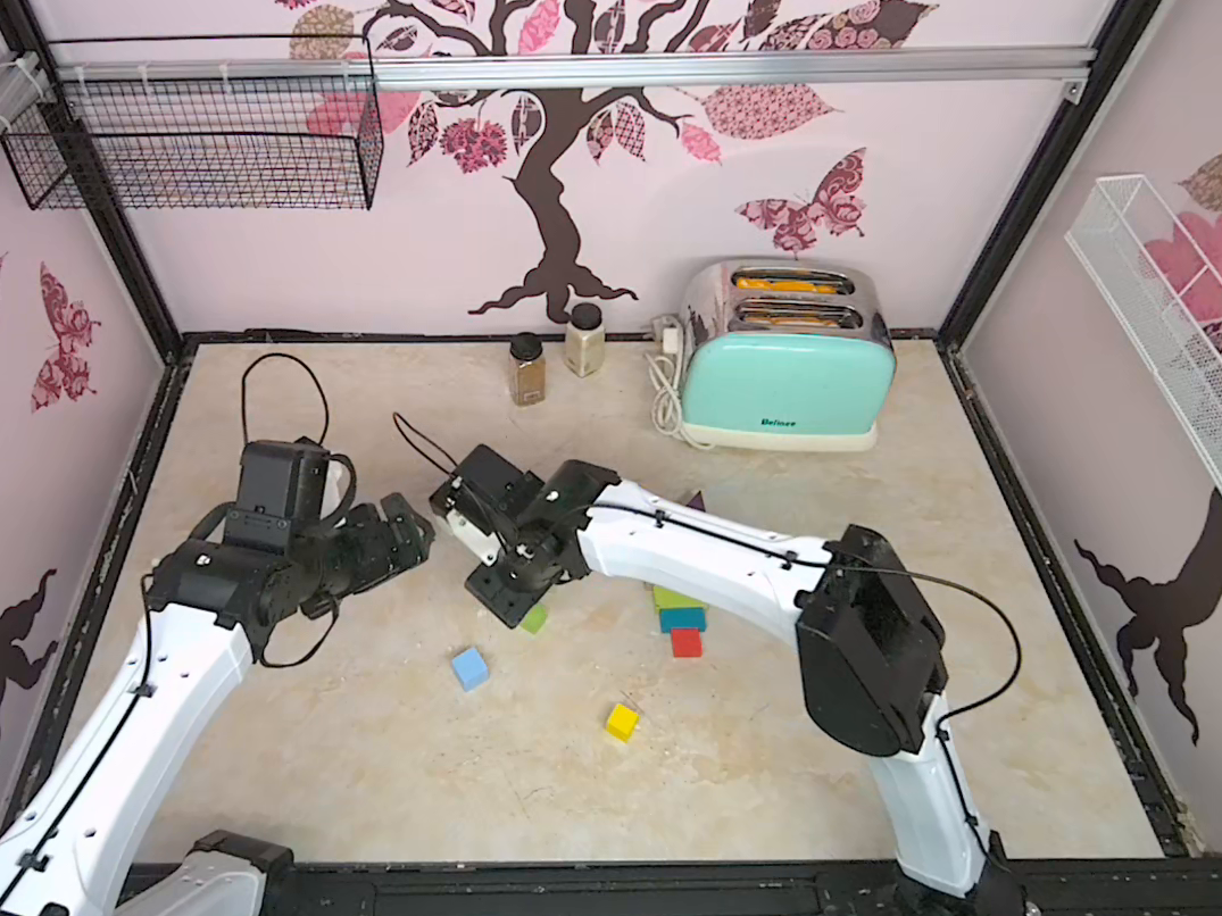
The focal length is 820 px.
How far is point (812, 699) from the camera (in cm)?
54.4
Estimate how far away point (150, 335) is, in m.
1.224
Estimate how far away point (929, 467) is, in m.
1.091
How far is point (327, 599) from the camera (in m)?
0.677
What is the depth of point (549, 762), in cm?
85.4
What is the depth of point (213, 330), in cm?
126.1
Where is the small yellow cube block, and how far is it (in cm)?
(624, 722), 85.7 cm
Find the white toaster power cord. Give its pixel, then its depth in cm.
(667, 377), 107.8 cm
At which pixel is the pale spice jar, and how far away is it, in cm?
(585, 333), 113.4 cm
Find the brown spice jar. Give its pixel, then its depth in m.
(530, 382), 1.127 m
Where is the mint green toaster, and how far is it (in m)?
(797, 354), 1.002 m
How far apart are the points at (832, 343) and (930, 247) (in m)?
0.306
